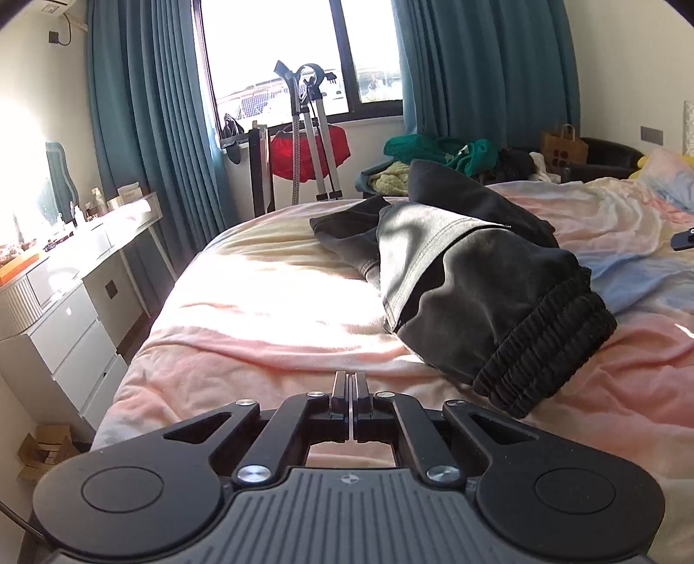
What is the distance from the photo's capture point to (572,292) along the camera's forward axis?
0.614 ft

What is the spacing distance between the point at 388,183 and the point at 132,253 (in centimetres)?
158.0

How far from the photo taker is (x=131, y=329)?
5.492 feet

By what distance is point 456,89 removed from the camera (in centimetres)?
148.8

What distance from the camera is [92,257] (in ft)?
3.206

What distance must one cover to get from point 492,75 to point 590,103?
2.520ft

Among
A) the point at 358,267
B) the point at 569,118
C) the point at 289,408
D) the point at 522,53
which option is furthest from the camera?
the point at 569,118

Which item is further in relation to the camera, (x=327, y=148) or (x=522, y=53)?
(x=522, y=53)

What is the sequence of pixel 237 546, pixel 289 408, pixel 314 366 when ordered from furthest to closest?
pixel 314 366
pixel 289 408
pixel 237 546

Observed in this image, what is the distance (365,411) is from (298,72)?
4.371 ft

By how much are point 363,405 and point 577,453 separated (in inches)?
2.70

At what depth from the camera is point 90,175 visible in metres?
1.334

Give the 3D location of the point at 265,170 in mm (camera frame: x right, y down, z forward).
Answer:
(-310, -480, 1079)

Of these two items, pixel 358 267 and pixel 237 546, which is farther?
pixel 358 267

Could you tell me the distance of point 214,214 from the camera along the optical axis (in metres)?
1.681

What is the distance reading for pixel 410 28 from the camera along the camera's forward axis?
1.269 metres

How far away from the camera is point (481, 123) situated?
1.593 metres

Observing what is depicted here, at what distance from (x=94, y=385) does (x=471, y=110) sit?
2271 mm

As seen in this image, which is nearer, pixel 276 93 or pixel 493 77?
pixel 493 77

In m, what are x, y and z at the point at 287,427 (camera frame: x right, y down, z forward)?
(-0.017, 0.033, 0.081)

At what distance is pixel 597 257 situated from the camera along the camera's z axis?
1.423 ft

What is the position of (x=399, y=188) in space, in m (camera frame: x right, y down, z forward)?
(0.234, -0.550, 1.484)

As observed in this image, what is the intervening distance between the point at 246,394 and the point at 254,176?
921mm
